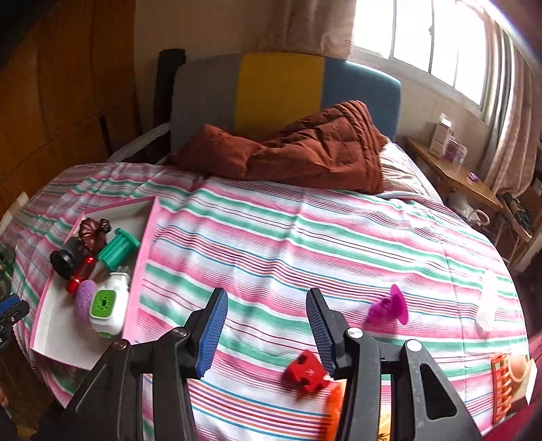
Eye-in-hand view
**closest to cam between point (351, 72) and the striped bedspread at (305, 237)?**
striped bedspread at (305, 237)

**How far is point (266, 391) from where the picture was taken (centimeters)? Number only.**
16.5

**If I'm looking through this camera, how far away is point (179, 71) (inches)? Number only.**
30.4

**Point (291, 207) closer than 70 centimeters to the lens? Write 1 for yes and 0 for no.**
1

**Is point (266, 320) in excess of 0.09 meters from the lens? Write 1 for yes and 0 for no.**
1

